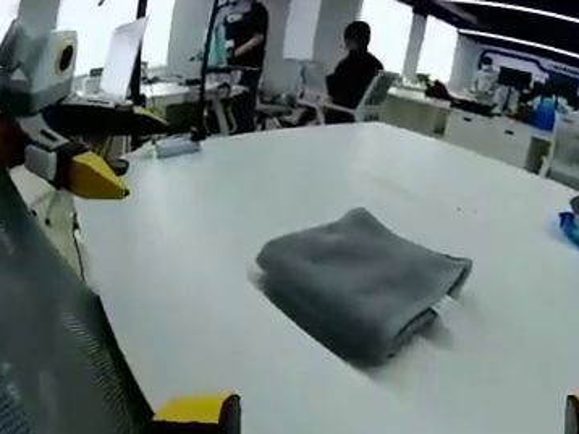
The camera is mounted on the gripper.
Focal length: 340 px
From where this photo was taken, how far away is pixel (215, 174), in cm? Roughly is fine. ~69 cm
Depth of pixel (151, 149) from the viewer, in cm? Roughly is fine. ~83 cm
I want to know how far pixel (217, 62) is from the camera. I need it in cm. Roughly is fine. ~198 cm
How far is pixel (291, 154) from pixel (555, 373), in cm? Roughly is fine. ~72 cm
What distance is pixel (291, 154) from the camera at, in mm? ~838 mm
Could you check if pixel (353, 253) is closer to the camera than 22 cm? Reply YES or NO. NO
